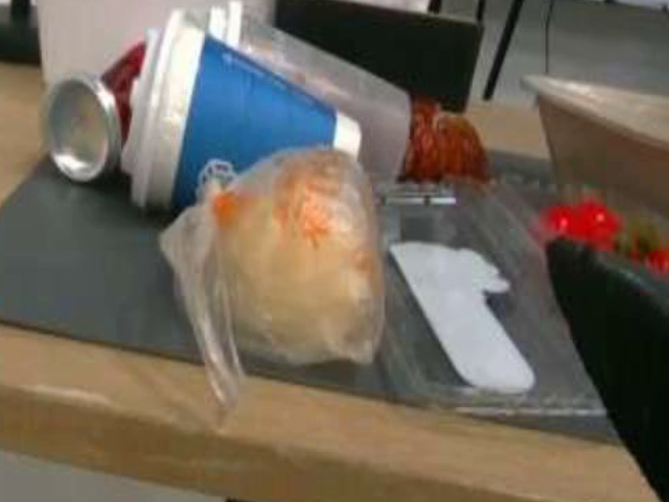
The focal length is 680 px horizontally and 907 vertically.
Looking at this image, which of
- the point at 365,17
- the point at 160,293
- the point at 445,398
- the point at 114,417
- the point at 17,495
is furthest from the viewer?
the point at 17,495

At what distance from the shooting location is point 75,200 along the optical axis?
0.36 m

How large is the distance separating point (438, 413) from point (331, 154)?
8.8cm

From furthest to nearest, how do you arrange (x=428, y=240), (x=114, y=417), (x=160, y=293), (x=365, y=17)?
1. (x=365, y=17)
2. (x=428, y=240)
3. (x=160, y=293)
4. (x=114, y=417)

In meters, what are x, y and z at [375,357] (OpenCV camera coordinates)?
(0.016, 0.034, 0.293)

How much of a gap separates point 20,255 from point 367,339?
0.16 m

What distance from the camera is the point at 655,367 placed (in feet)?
0.33

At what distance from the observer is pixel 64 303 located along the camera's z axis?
0.27 meters

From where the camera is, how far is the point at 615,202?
1.607 feet

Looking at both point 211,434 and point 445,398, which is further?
point 445,398

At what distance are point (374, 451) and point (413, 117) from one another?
0.31 metres

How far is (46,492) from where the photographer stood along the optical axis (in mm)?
970

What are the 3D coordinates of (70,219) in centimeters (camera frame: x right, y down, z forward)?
(-13.8, -1.2, 33.8)

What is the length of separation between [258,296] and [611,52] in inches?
116.92

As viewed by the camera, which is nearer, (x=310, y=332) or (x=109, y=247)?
(x=310, y=332)

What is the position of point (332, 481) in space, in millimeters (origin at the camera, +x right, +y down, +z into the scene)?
(-2, 59, 237)

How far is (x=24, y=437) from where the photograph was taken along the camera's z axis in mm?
223

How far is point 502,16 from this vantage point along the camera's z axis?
271.1cm

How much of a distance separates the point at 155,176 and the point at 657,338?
0.27 metres

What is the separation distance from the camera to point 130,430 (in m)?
0.23

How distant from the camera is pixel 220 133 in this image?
339 mm

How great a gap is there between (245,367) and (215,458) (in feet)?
0.13

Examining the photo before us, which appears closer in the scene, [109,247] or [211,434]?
[211,434]
